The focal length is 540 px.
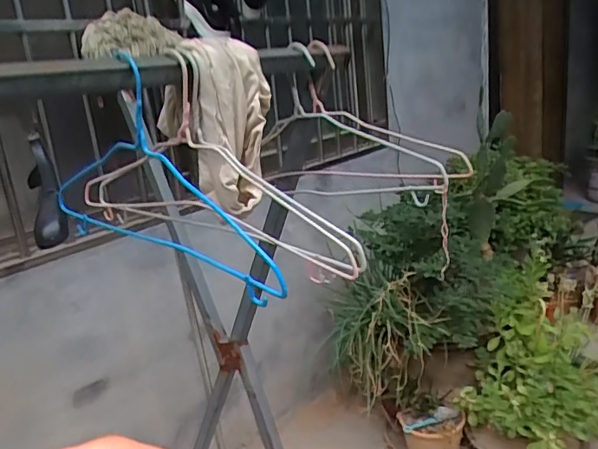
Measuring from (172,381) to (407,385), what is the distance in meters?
0.736

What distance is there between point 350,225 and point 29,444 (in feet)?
3.767

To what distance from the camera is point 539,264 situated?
182.5 cm

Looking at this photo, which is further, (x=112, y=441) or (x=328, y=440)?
(x=328, y=440)

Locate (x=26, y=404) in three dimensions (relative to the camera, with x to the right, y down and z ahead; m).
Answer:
(-0.651, 0.429, 1.285)

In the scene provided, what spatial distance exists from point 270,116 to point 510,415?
1.251 meters

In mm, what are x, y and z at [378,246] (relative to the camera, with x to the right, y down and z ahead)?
(265, 74, 1795)

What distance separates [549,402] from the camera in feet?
5.138

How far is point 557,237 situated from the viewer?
7.598 ft

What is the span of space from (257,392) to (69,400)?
0.606 metres

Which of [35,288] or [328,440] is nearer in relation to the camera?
[35,288]

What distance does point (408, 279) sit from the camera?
167.8cm

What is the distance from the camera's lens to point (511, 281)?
6.202ft

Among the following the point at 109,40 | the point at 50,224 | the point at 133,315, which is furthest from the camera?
the point at 133,315

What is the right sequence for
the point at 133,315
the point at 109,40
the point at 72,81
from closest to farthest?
the point at 72,81, the point at 109,40, the point at 133,315

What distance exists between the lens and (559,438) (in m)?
1.532

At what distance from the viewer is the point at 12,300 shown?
1.224 meters

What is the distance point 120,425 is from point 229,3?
1236 millimetres

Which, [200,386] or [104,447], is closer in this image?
[104,447]

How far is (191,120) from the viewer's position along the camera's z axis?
0.611 meters

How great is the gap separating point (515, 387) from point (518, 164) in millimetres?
1281

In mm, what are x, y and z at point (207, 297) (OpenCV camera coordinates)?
(-184, 148, 1085)

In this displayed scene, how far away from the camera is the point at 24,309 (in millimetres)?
1247
